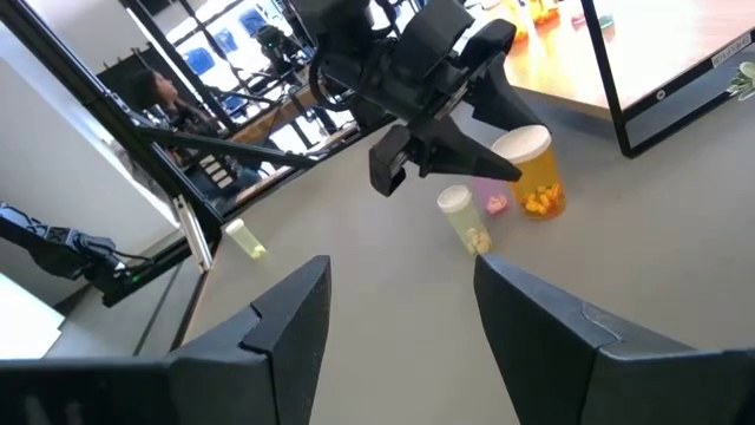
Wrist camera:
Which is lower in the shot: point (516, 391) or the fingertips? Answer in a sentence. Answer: Point (516, 391) is lower in the shot.
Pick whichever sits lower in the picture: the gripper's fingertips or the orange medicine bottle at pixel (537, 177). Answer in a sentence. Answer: In the picture, the gripper's fingertips appear lower than the orange medicine bottle at pixel (537, 177).
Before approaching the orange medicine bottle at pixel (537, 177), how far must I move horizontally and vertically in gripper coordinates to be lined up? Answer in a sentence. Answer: The in-plane displacement from the gripper axis to the orange medicine bottle at pixel (537, 177) amounts to 111 mm right and 21 mm down.
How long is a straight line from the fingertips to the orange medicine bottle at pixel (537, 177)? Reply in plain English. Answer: Straight-line range from the fingertips to the orange medicine bottle at pixel (537, 177): 218 mm.
